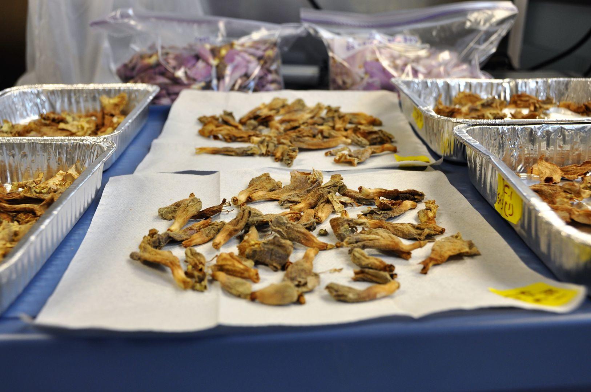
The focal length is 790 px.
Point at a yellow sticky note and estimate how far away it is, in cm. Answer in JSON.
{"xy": [539, 294], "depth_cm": 48.1}
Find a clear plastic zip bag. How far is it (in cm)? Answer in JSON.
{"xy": [195, 52], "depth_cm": 100.2}
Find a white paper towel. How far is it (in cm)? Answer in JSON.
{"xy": [176, 309], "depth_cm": 47.7}
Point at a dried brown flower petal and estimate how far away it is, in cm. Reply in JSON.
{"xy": [403, 228], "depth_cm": 56.6}
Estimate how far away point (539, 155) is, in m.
0.68
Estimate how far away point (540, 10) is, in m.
1.22
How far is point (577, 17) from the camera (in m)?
1.14
